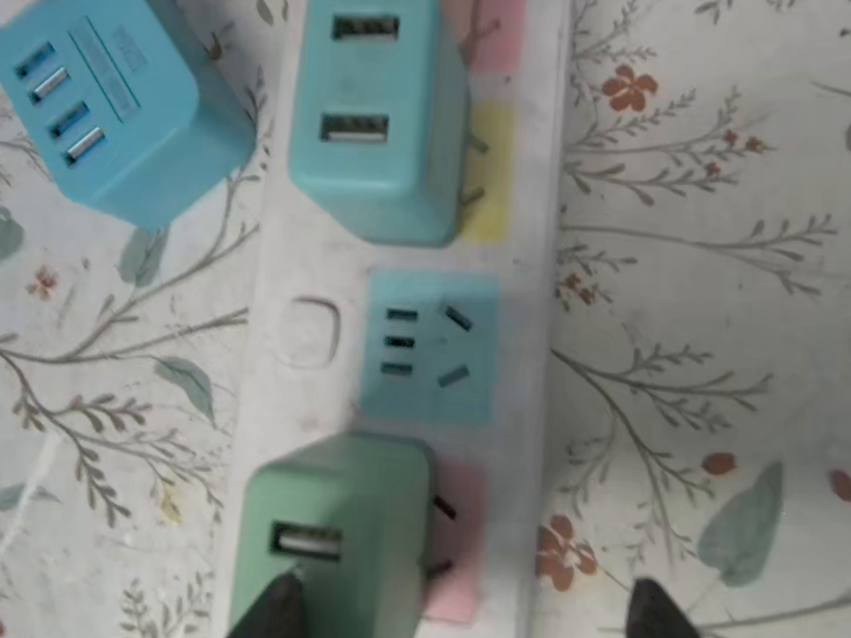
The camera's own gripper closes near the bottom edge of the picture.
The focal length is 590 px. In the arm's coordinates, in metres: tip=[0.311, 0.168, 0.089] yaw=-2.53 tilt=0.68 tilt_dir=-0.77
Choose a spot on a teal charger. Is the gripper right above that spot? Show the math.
Teal charger: at (374, 107)
Going straight down, the gripper lands at: (490, 547)
Gap right in the picture ≈ -0.014 m
Gap up in the picture ≈ 0.079 m
Picture right, in the arm's axes = (cos(yaw), sin(yaw)) = (cos(-2.53), sin(-2.53)) = (-0.819, -0.574)
Picture up, in the arm's axes = (-sin(yaw), cos(yaw)) = (0.574, -0.819)
Move = gap right * picture right + gap up * picture up = -0.014 * (-0.819, -0.574) + 0.079 * (0.574, -0.819) = (0.057, -0.057) m
Target = tip + move = (0.311, 0.168) + (0.057, -0.057) = (0.368, 0.111) m
Length of the move = sqrt(0.057^2 + (-0.057)^2) = 0.081 m
Lined up (within 0.02 m)? 0.081 >= 0.02, so no
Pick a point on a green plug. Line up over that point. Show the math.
Green plug: at (336, 558)
Going straight down, the gripper lands at: (490, 547)
Gap right in the picture ≈ -0.020 m
Gap up in the picture ≈ 0.008 m
Picture right, in the arm's axes = (cos(yaw), sin(yaw)) = (cos(-2.53), sin(-2.53)) = (-0.819, -0.574)
Picture up, in the arm's axes = (-sin(yaw), cos(yaw)) = (0.574, -0.819)
Move = gap right * picture right + gap up * picture up = -0.020 * (-0.819, -0.574) + 0.008 * (0.574, -0.819) = (0.021, 0.005) m
Target = tip + move = (0.311, 0.168) + (0.021, 0.005) = (0.332, 0.173) m
Length of the move = sqrt(0.021^2 + 0.005^2) = 0.022 m
Lined up already (within 0.02 m)? 0.022 >= 0.02, so no
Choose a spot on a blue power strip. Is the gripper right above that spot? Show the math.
Blue power strip: at (128, 129)
Going straight down, the gripper lands at: (490, 547)
Gap right in the picture ≈ -0.098 m
Gap up in the picture ≈ 0.102 m
Picture right, in the arm's axes = (cos(yaw), sin(yaw)) = (cos(-2.53), sin(-2.53)) = (-0.819, -0.574)
Picture up, in the arm's axes = (-sin(yaw), cos(yaw)) = (0.574, -0.819)
Move = gap right * picture right + gap up * picture up = -0.098 * (-0.819, -0.574) + 0.102 * (0.574, -0.819) = (0.139, -0.027) m
Target = tip + move = (0.311, 0.168) + (0.139, -0.027) = (0.450, 0.141) m
Length of the move = sqrt(0.139^2 + (-0.027)^2) = 0.142 m
Lined up (within 0.02 m)? 0.142 >= 0.02, so no
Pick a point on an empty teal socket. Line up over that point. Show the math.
Empty teal socket: at (428, 346)
Going straight down, the gripper lands at: (490, 547)
Gap right in the picture ≈ -0.014 m
Gap up in the picture ≈ 0.044 m
Picture right, in the arm's axes = (cos(yaw), sin(yaw)) = (cos(-2.53), sin(-2.53)) = (-0.819, -0.574)
Picture up, in the arm's axes = (-sin(yaw), cos(yaw)) = (0.574, -0.819)
Move = gap right * picture right + gap up * picture up = -0.014 * (-0.819, -0.574) + 0.044 * (0.574, -0.819) = (0.037, -0.028) m
Target = tip + move = (0.311, 0.168) + (0.037, -0.028) = (0.348, 0.140) m
Length of the move = sqrt(0.037^2 + (-0.028)^2) = 0.046 m
Lined up already (within 0.02 m)? 0.046 >= 0.02, so no
